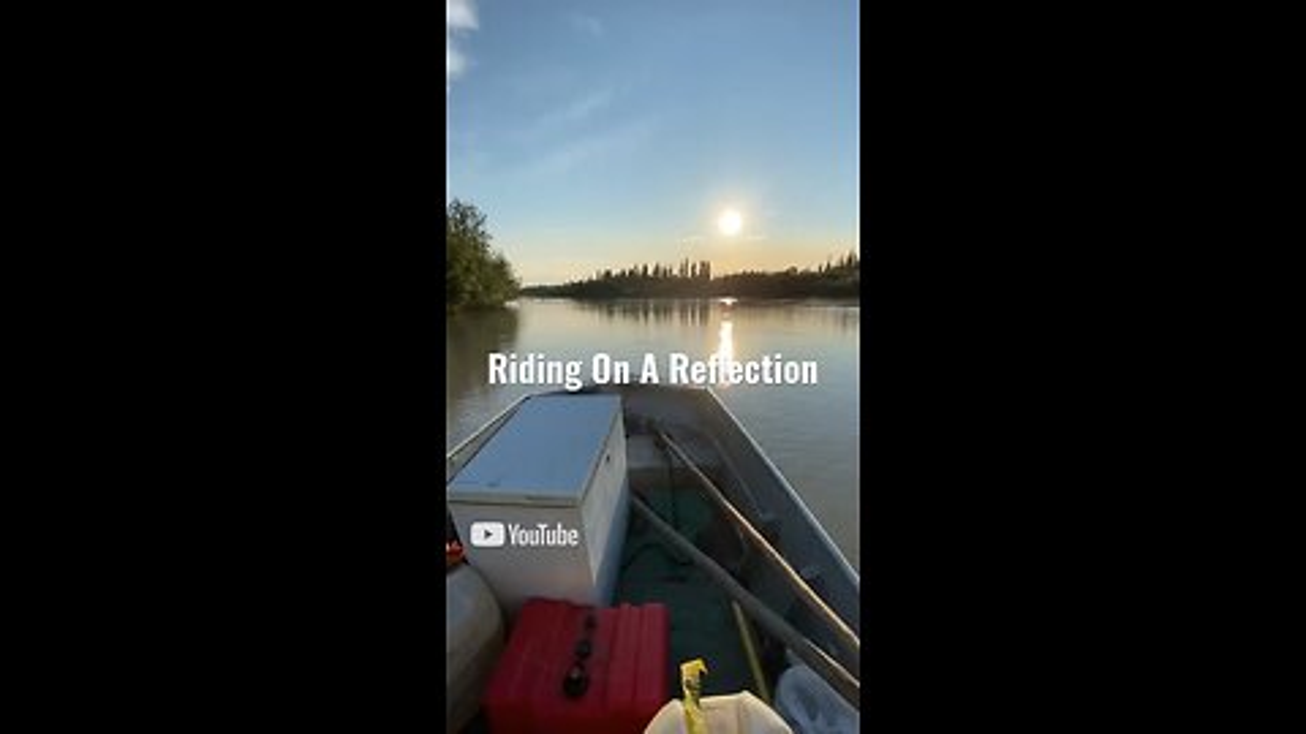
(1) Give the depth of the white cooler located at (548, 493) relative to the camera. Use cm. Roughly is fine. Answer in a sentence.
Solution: Measured from the camera, the white cooler located at (548, 493) is 247 cm away.
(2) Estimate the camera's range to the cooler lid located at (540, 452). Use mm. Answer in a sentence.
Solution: The z-distance from the camera to the cooler lid located at (540, 452) is 2758 mm.
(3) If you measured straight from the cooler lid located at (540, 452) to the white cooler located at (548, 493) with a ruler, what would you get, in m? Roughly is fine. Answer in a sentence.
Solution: The estimated distance from the white cooler located at (548, 493) to the cooler lid located at (540, 452) is 0.31 m.
